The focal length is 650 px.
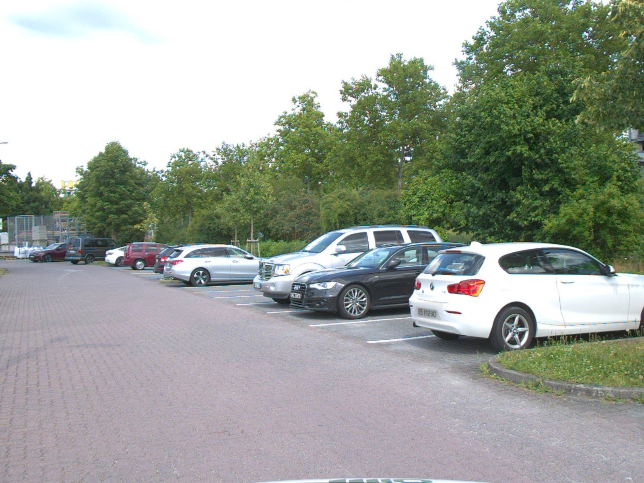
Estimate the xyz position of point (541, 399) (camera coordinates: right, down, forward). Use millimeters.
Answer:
(2160, 1485, 6334)

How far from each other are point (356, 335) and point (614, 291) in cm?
407

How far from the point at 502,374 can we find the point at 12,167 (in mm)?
37730

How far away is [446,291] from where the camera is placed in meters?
8.87

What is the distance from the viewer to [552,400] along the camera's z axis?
6.22 meters

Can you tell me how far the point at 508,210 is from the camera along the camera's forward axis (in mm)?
21216

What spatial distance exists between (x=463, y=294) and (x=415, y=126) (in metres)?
34.0

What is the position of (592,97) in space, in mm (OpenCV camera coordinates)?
(3674, -1867, 8690)

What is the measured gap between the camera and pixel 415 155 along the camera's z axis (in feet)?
146

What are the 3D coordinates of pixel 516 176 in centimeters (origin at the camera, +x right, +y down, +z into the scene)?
(648, -205, 2140)

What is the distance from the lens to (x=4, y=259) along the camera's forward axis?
183 feet

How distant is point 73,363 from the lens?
877 cm

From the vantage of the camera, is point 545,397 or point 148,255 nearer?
point 545,397

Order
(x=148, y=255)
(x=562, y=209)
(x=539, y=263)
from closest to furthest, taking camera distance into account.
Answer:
(x=539, y=263) → (x=562, y=209) → (x=148, y=255)

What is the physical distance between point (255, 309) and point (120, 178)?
1821 inches

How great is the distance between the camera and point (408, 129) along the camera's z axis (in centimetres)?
4084

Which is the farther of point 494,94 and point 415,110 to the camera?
point 415,110

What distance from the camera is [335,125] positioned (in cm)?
4787

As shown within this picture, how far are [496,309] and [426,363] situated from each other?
1.16 m

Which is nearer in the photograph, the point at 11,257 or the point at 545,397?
the point at 545,397

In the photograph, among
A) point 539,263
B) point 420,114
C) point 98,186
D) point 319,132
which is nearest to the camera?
point 539,263

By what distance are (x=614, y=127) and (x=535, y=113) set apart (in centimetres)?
1185

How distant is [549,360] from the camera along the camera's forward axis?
287 inches
